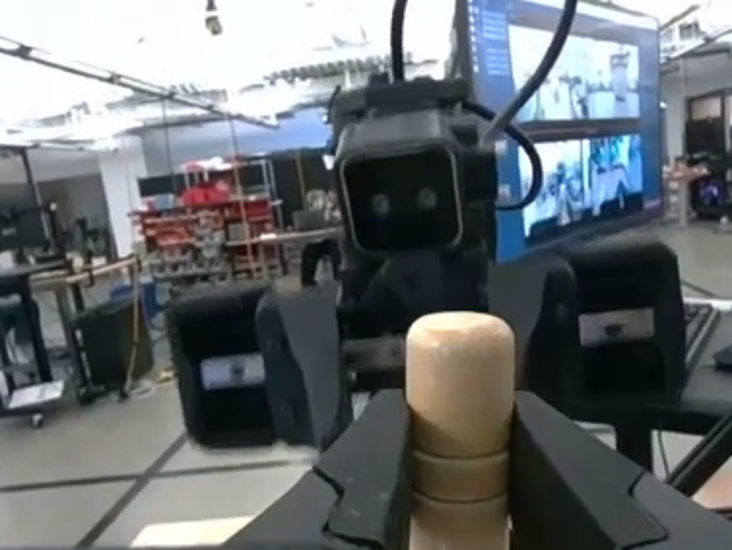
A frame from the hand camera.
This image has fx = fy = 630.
- Estimate depth: the spot at pixel x=729, y=115. A rough figure will do. Reply in plain English.
- It's roughly 18 feet from the lens.
- Please give distance of the spot at pixel x=577, y=510 from the spot at pixel x=191, y=26. A rough figure will do. Reply in plain English.
- About 19 feet, straight-line.
- How far off is the spot at pixel x=133, y=416 from whoever took this picture? A rough figure will do. Reply in plain English.
- About 12 feet from the camera.
- Is the spot at pixel x=715, y=206 located more distant from the camera compared to the spot at pixel x=428, y=82?
- Yes.
- The spot at pixel x=715, y=206 and the spot at pixel x=133, y=416: distance? A rough figure will do. Reply in plain English.
- Approximately 16 feet.
- Report the point-to-point distance between the spot at pixel x=729, y=115 and the spot at pixel x=428, y=82. A rough figure will do. Reply in plain English.
- It's about 20 feet.
- Given the spot at pixel x=191, y=26 and the spot at pixel x=577, y=510, return the one closer to the camera. Reply in plain English.
- That's the spot at pixel x=577, y=510.
